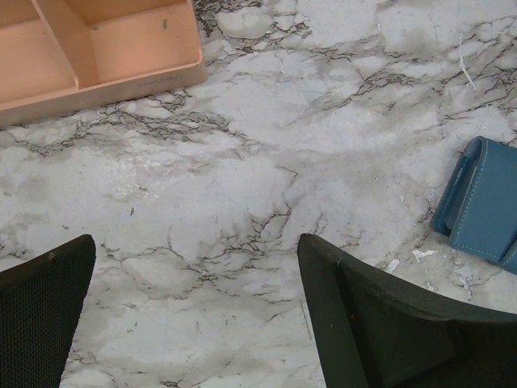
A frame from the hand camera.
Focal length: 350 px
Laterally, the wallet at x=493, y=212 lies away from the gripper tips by 19.6 cm right.
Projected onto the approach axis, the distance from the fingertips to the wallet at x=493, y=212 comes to 5.8 cm.
